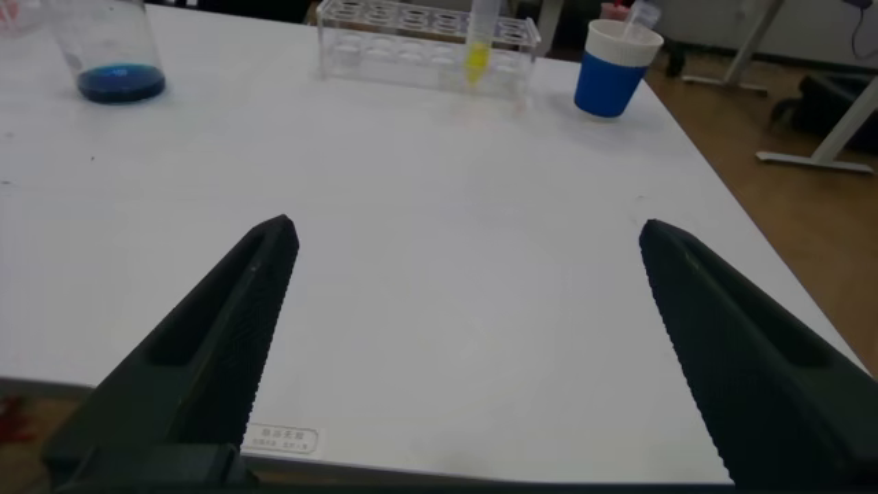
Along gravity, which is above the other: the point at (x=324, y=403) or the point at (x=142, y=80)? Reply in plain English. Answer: Of the point at (x=324, y=403) and the point at (x=142, y=80), the point at (x=142, y=80) is higher.
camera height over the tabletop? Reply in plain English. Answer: The lens's height over the tabletop is 22.5 centimetres.
